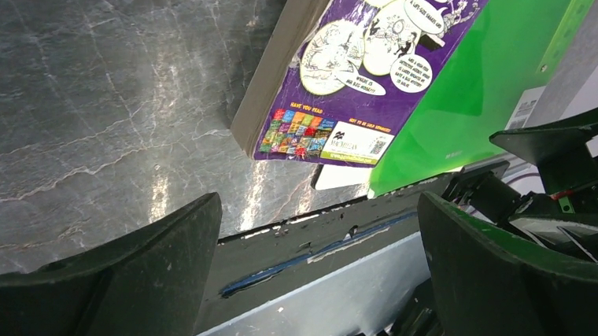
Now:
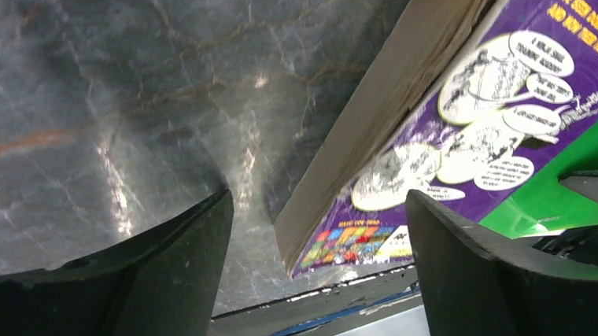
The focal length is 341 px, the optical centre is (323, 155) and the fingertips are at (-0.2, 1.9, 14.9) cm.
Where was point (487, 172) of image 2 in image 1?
[399, 68]
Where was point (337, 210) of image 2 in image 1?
[290, 84]
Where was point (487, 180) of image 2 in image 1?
[400, 78]
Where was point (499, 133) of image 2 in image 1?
[403, 24]
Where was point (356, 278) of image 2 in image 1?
[303, 214]
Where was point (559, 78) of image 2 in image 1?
out of view
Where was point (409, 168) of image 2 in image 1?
[341, 48]
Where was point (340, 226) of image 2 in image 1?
[292, 106]
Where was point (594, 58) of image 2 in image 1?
out of view
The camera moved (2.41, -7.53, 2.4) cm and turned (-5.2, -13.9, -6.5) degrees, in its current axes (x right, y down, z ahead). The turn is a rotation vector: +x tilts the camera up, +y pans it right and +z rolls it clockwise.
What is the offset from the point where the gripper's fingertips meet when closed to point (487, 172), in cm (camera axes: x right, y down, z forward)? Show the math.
In image 1: (399, 68)
Lens distortion: small
Without the rotation = (399, 68) rotated by (5.2, 13.9, 6.5) degrees = (509, 39)
Shift in y = 39 - 172 = -133 px
Pixels from centre = 39 - 155 = -116 px
Depth = (focal length · move down - pixels from centre · move ahead) / shift = (341 · (-7.53) - (-116) · 2.4) / (-133) = (-2567.73 - (-278.4)) / (-133) = -2289.33 / (-133) = 17.2 cm
Right of the camera = (x - centre x) · depth / focal length = (487 - 323) · 17.2 / 341 = 8.3 cm
Down from the camera = (y - centre y) · depth / focal length = (172 - 155) · 17.2 / 341 = 0.9 cm
Offset = (right, down, depth) - fingertips = (8.3, 0.9, 17.2) - (-0.2, 1.9, 14.9) = (8.5, -1.0, 2.3) cm
Between the fingers? no
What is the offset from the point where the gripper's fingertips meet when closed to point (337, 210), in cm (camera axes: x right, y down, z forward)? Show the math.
In image 1: (290, 84)
Lens distortion: small
Without the rotation = (290, 84) rotated by (5.2, 13.9, 6.5) degrees = (384, 51)
Shift in y = 51 - 210 = -159 px
Pixels from centre = 51 - 155 = -104 px
Depth = (focal length · move down - pixels from centre · move ahead) / shift = (341 · (-7.53) - (-104) · 2.4) / (-159) = (-2567.73 - (-249.6)) / (-159) = -2318.13 / (-159) = 14.6 cm
Right of the camera = (x - centre x) · depth / focal length = (337 - 323) · 14.6 / 341 = 0.6 cm
Down from the camera = (y - centre y) · depth / focal length = (210 - 155) · 14.6 / 341 = 2.4 cm
Offset = (right, down, depth) - fingertips = (0.6, 2.4, 14.6) - (-0.2, 1.9, 14.9) = (0.8, 0.5, -0.3) cm
Between the fingers? yes
